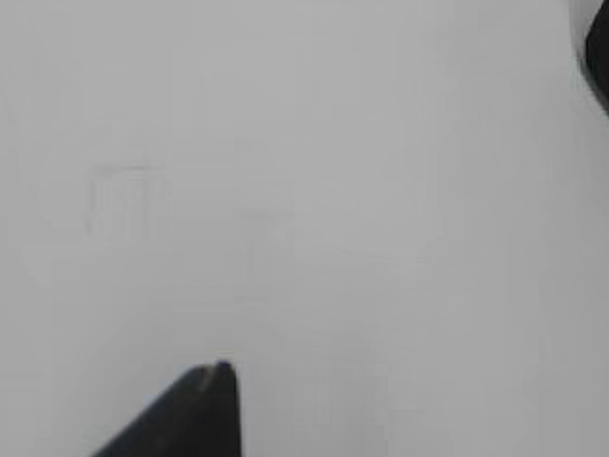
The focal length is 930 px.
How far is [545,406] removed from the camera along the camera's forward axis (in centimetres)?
38.2

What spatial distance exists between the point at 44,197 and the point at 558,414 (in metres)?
0.262

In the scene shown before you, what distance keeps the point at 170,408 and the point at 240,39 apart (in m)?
0.443

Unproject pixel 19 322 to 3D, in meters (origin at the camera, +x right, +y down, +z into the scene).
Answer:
(-0.121, 0.040, 0.428)

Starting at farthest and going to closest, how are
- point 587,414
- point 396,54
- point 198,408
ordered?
point 396,54, point 587,414, point 198,408

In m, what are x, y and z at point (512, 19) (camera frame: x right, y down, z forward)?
(0.120, -0.121, 0.528)

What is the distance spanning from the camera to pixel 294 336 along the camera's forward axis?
1.354ft

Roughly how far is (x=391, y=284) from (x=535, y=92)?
0.147 m

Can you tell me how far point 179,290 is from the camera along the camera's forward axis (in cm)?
43.2

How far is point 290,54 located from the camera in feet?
1.711

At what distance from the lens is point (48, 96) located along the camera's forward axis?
1.683 feet

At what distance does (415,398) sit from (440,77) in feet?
0.635

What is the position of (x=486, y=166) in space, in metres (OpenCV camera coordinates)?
(0.091, -0.031, 0.463)

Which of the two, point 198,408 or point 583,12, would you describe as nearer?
point 198,408

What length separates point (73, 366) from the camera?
41.3 cm

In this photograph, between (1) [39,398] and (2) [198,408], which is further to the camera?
(1) [39,398]

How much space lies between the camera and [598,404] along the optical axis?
1.246ft

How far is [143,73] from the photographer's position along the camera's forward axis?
1.702 feet

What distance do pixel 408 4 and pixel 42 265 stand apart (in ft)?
0.821

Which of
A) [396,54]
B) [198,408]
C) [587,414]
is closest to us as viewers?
[198,408]

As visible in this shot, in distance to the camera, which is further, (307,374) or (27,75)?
(27,75)

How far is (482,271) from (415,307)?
0.120ft

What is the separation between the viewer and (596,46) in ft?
1.607
